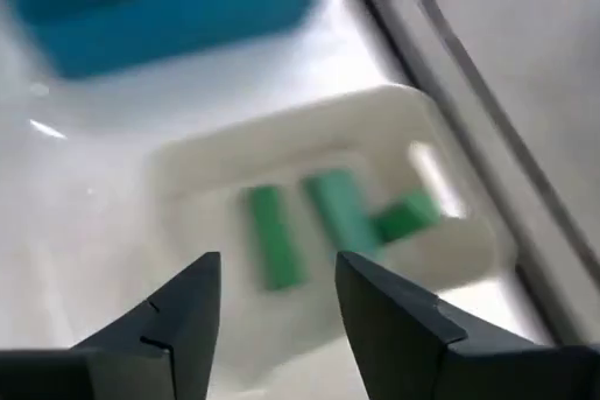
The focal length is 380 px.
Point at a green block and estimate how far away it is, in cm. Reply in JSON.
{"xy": [281, 258], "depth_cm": 26.3}
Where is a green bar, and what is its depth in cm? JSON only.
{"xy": [332, 190], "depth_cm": 27.0}
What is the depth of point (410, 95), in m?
0.24
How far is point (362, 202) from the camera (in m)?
0.28
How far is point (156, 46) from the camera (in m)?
0.29
